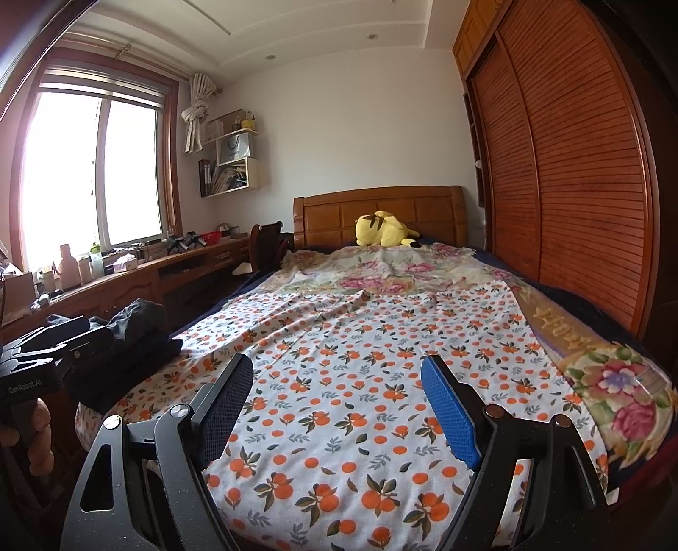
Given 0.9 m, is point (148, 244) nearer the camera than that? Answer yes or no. No.
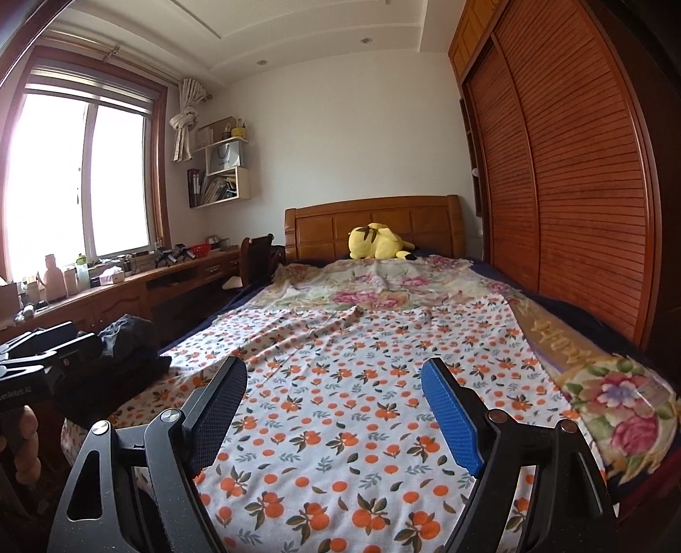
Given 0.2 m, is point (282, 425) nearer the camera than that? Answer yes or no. No.
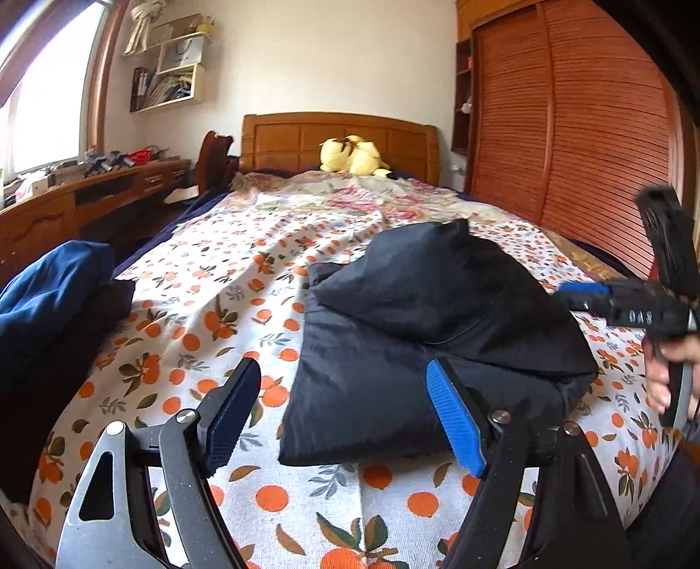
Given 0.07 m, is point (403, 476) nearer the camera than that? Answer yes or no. No.
